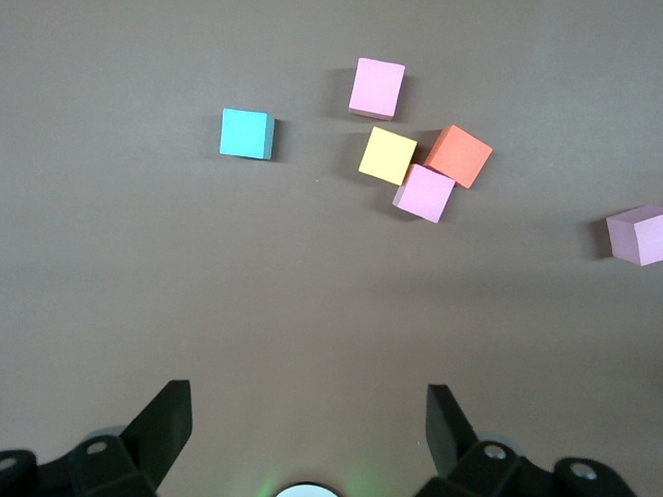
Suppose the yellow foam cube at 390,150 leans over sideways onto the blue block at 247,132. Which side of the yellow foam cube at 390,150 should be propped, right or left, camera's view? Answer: left
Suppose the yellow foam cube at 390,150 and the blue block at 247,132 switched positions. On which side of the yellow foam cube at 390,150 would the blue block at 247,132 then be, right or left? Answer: right
